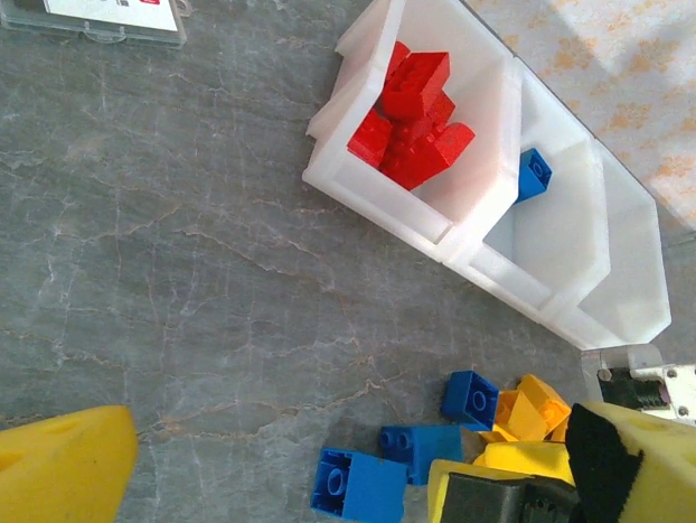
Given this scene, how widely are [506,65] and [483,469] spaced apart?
29.4 cm

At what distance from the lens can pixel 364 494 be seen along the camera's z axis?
228mm

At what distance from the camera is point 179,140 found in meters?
0.251

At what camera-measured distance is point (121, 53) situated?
244mm

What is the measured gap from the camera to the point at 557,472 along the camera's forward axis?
0.248m

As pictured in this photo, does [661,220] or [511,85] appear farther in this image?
[661,220]

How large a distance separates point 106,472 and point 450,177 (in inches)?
11.81

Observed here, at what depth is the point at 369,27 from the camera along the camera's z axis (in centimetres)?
31.1

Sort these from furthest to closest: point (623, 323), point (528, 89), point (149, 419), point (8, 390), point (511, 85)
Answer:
point (623, 323)
point (528, 89)
point (511, 85)
point (149, 419)
point (8, 390)

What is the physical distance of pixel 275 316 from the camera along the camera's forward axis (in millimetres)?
257

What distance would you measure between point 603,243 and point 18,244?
1.284 ft

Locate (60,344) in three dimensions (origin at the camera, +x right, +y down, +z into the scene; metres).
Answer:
(-0.127, 0.037, 0.191)

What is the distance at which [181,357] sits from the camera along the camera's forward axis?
220 millimetres

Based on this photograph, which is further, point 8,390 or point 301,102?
point 301,102

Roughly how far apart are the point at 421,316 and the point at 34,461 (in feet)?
0.920

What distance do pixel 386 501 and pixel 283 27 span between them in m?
0.323

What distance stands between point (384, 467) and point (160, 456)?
114 mm

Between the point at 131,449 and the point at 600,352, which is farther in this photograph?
the point at 600,352

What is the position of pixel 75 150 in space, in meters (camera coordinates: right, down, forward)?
(-0.136, -0.055, 0.216)

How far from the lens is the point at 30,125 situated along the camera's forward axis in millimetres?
207

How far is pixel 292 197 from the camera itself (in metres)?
0.287

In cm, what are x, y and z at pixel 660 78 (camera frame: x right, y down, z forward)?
(41.3, -24.1, 58.1)

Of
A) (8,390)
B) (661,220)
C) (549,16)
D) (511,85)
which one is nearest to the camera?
(8,390)
